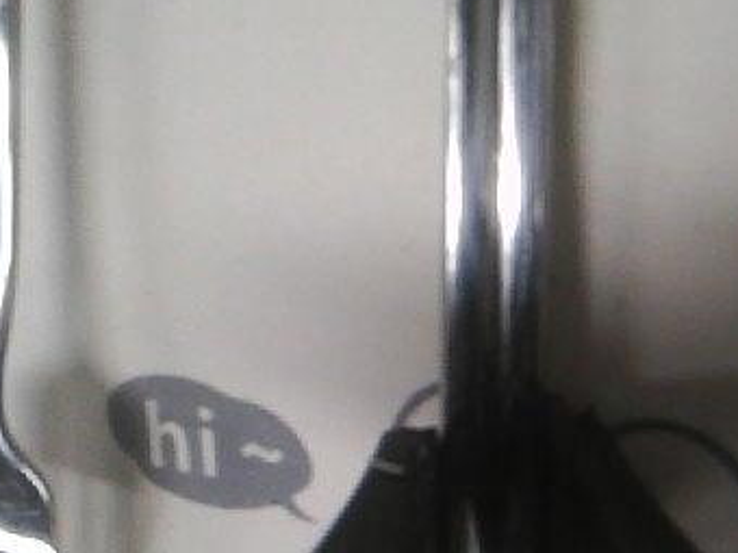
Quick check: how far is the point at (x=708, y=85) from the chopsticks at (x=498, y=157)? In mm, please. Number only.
24

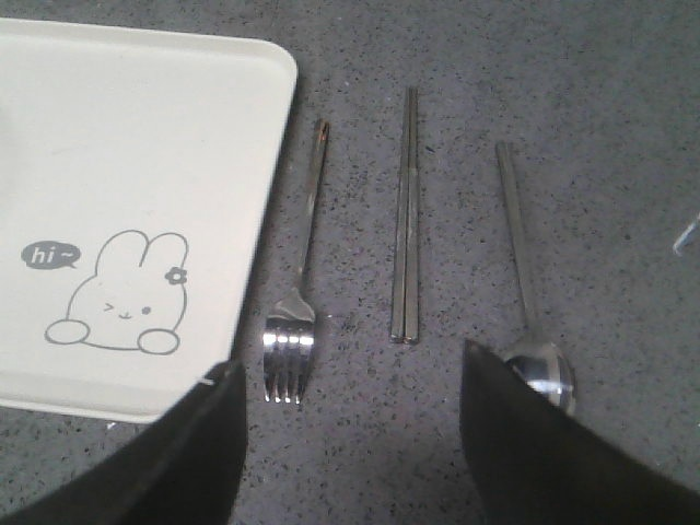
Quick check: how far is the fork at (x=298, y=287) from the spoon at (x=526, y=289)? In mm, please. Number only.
122

